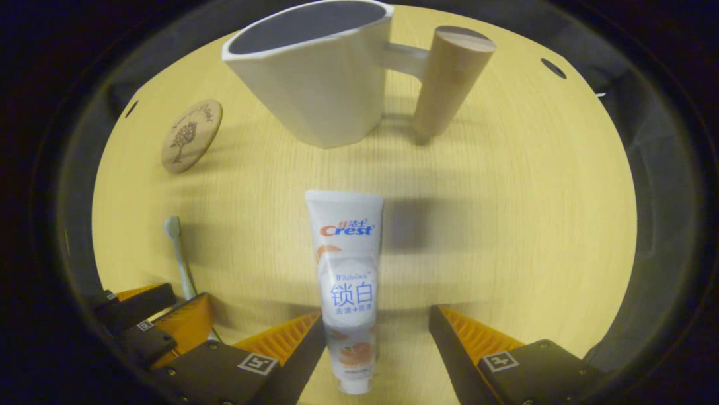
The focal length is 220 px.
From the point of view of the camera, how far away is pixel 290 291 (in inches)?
4.27

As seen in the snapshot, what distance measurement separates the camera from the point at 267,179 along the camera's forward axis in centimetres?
11.5

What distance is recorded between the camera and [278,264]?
0.110 metres

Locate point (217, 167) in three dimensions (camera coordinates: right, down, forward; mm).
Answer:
(-97, -29, 118)

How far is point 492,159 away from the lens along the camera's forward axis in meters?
0.108

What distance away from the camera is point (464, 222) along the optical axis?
0.106m

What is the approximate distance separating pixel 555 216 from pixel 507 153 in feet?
0.206

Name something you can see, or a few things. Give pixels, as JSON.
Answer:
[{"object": "white cup", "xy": [314, 69]}, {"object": "white toothpaste tube", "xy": [348, 273]}, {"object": "wooden peg handle", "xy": [447, 75]}]

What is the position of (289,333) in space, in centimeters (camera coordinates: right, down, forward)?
(-3.6, 7.1, 8.1)

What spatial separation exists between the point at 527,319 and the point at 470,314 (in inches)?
2.30

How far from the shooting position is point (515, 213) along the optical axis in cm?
10.4

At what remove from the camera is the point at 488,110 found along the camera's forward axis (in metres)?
0.112

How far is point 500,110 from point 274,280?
194 mm

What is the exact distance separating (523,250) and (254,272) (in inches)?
6.62

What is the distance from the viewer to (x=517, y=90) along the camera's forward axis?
0.372 feet
